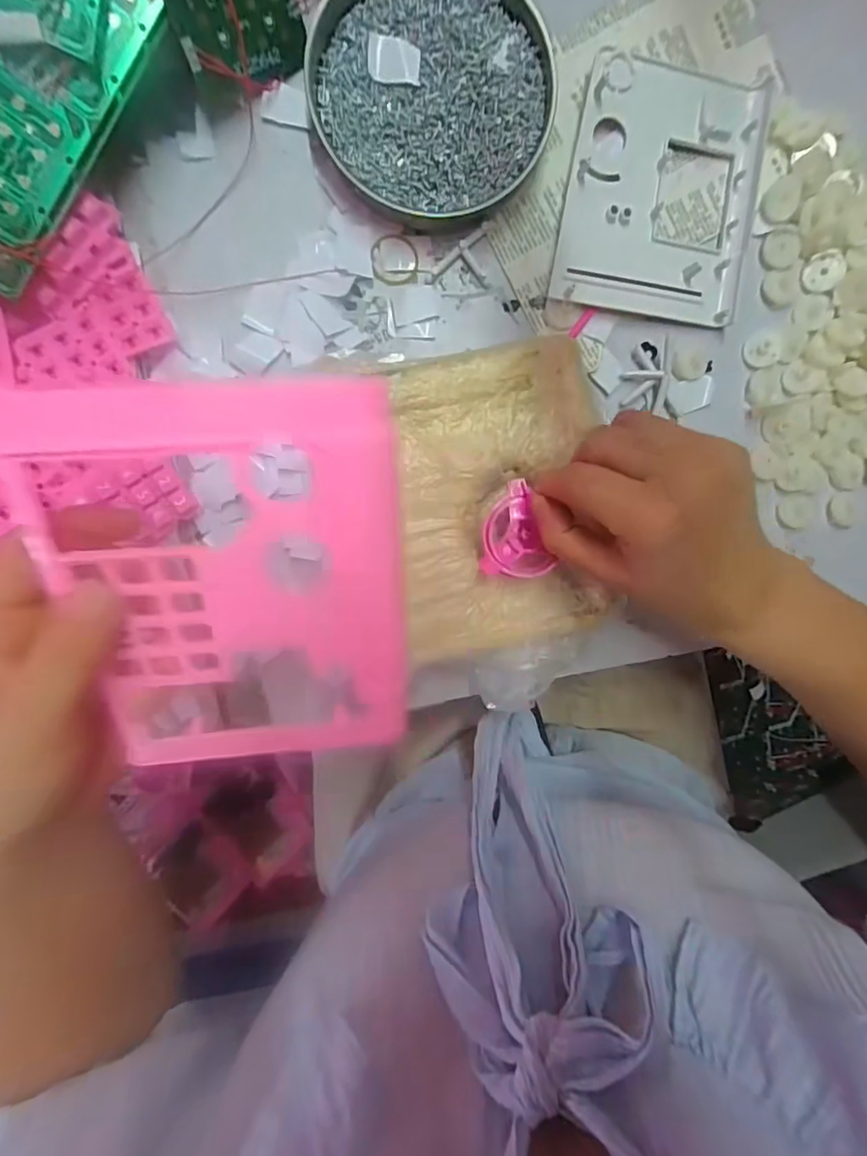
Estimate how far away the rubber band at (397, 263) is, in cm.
30.7
